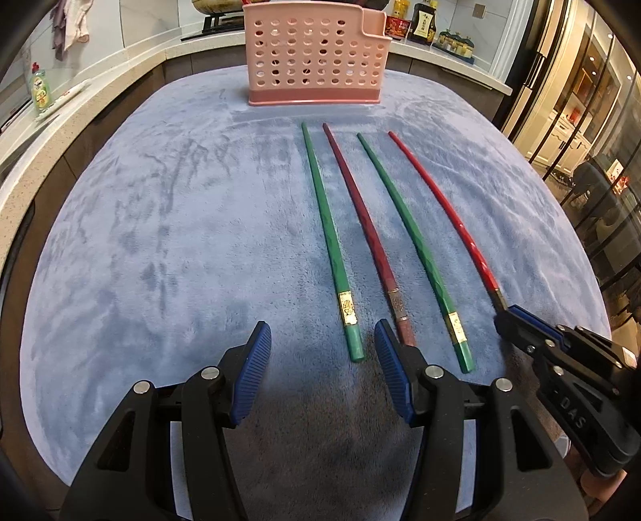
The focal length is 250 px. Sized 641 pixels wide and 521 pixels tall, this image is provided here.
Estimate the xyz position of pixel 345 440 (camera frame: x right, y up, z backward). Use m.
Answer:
(0.013, -0.092, -0.100)

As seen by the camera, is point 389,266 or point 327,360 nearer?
point 327,360

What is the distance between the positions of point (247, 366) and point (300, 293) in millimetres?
63

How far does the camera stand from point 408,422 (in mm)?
64

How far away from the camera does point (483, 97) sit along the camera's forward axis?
2.280ft

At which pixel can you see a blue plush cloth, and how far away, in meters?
(160,240), 0.152 meters

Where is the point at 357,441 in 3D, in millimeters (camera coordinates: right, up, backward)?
(19, -93, -100)

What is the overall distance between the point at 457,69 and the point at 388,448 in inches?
40.80

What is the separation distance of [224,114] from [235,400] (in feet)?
1.010

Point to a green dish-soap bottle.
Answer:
(40, 90)

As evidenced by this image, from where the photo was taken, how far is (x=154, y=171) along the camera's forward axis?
0.191 metres

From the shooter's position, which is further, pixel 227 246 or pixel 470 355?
pixel 227 246

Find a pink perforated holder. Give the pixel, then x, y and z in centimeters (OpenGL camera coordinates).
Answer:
[315,55], at (-0.7, 24.4, -22.0)

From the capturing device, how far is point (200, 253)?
0.150 meters

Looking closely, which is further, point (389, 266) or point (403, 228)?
point (403, 228)

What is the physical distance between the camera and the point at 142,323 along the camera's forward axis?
12.0cm

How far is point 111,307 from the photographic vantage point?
0.396 ft

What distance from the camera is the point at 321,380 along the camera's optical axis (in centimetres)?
11.7

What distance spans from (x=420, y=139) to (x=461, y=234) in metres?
0.139

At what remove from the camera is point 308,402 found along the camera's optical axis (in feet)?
0.361
